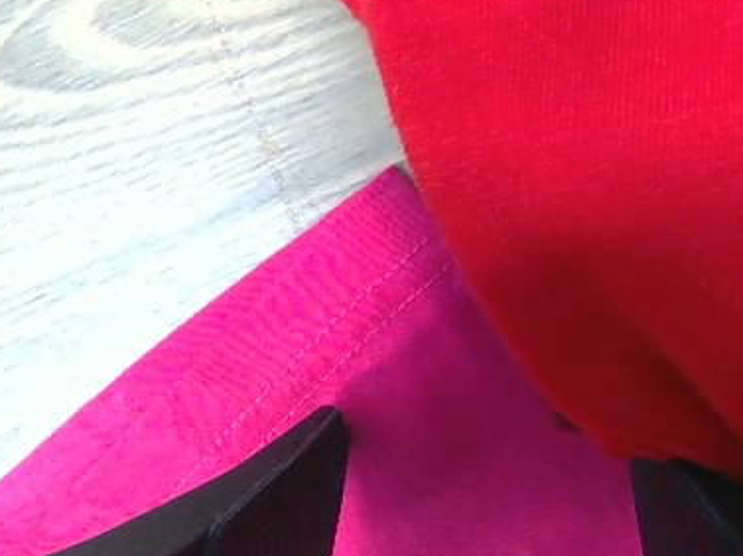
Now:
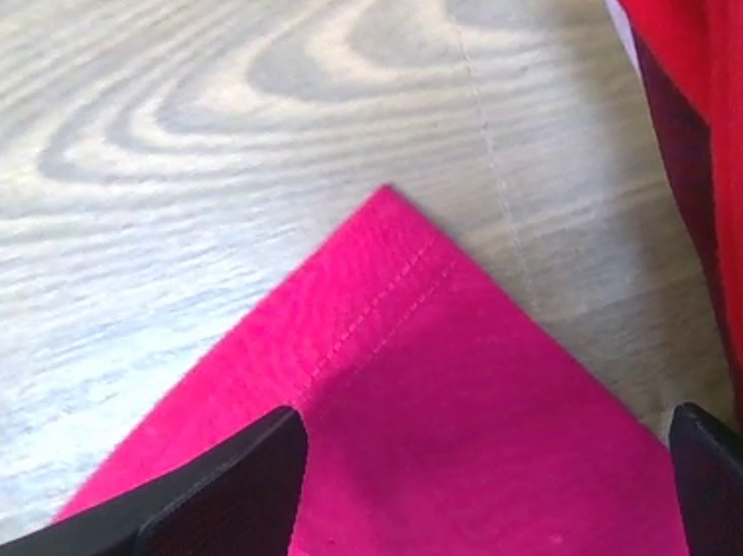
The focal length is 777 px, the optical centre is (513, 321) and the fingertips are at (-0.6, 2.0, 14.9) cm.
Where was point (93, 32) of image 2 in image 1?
out of view
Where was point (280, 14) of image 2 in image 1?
[18, 0]
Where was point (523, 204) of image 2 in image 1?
[298, 181]
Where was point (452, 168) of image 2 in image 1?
[221, 149]
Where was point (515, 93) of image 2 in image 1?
[276, 63]
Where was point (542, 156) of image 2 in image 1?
[313, 129]
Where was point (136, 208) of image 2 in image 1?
out of view
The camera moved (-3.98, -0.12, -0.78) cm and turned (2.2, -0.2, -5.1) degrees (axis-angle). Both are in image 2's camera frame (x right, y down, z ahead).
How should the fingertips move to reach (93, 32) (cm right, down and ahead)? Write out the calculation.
In image 1: out of view, so can't triangulate
Depth ≈ 15.3 cm
Right of the camera ≈ -8.4 cm
Down from the camera ≈ -5.8 cm
From the fingertips = (right, down, depth) - fingertips = (-8.4, -5.8, 15.3) - (-0.6, 2.0, 14.9) = (-7.8, -7.8, 0.4) cm
Between the fingers? no
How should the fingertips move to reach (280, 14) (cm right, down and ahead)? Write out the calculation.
In image 1: (18, 0)
Lens distortion: small
With the camera's turn undone = (18, 0) rotated by (-2.2, 0.2, 5.1) degrees = (58, -7)
Disparity in x = 58 - 280 = -222 px
Pixels from centre = 58 - 513 = -455 px
Depth = (focal length × move right - pixels from centre × move ahead) / disparity = (777 × (-3.98) - (-455) × (-0.78)) / (-222) = (-3092.46 - 354.9) / (-222) = -3447.36 / (-222) = 15.5 cm
Right of the camera = (x - centre x) × depth / focal length = (280 - 513) × 15.5 / 777 = -4.6 cm
Down from the camera = (y - centre y) × depth / focal length = (14 - 321) × 15.5 / 777 = -6.1 cm
From the fingertips = (right, down, depth) - fingertips = (-4.6, -6.1, 15.5) - (-0.6, 2.0, 14.9) = (-4.0, -8.1, 0.6) cm
Between the fingers? no
